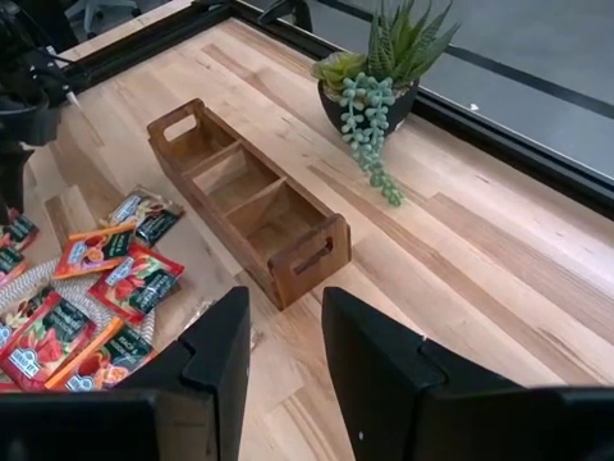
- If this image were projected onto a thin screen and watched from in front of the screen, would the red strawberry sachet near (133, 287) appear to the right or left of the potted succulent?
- Left.
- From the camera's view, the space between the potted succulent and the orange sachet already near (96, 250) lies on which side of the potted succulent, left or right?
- Left.
